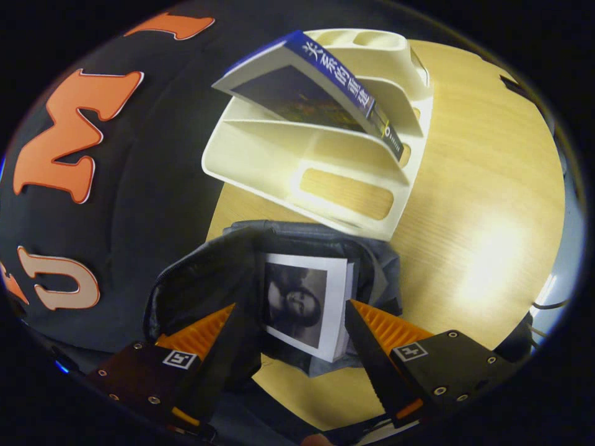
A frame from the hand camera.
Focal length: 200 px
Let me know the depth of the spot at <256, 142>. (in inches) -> 11.5
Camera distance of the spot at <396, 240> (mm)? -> 239
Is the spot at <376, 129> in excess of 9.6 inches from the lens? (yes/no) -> No.
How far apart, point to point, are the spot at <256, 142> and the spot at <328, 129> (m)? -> 0.165
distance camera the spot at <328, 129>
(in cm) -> 16.5
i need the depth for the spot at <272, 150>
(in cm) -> 31.7
